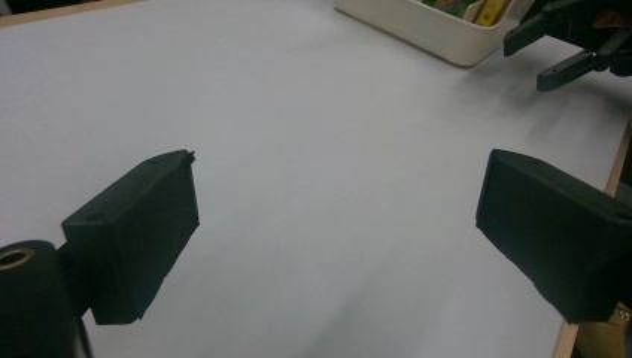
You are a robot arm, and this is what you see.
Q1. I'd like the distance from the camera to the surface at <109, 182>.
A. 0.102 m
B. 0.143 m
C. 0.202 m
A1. C.

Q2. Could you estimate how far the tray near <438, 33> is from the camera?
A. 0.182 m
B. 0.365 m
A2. B.

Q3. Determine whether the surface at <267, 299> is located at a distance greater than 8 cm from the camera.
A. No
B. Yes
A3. B.

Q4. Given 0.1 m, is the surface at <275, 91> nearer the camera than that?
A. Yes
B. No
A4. B.

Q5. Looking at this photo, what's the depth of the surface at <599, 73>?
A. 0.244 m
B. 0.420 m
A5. B.

